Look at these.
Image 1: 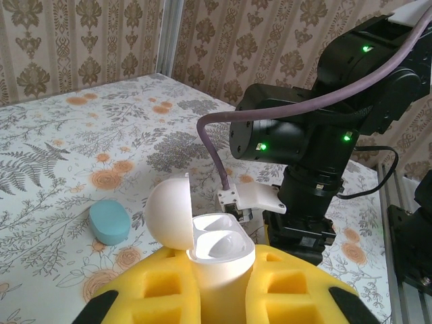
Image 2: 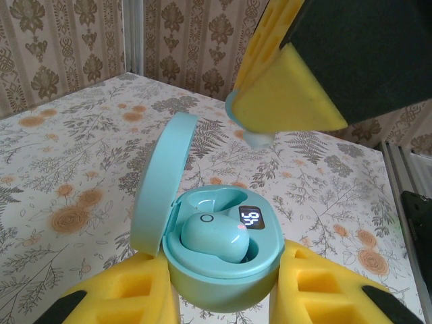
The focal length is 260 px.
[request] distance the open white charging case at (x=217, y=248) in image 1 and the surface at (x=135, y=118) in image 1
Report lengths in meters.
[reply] 0.535
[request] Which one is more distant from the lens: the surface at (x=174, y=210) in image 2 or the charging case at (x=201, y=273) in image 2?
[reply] surface at (x=174, y=210) in image 2
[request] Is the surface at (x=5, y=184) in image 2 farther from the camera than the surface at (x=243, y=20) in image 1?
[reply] no
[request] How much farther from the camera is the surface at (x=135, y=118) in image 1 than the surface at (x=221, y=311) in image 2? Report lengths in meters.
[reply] 0.494
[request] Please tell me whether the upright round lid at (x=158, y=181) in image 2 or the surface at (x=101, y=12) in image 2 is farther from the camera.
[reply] surface at (x=101, y=12) in image 2
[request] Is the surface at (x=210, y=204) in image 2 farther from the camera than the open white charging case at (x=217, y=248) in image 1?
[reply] yes
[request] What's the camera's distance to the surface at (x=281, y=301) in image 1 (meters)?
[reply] 0.060
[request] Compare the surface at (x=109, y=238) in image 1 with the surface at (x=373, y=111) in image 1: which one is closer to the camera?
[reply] surface at (x=373, y=111) in image 1
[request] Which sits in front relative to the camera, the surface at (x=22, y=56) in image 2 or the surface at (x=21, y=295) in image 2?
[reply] surface at (x=21, y=295) in image 2
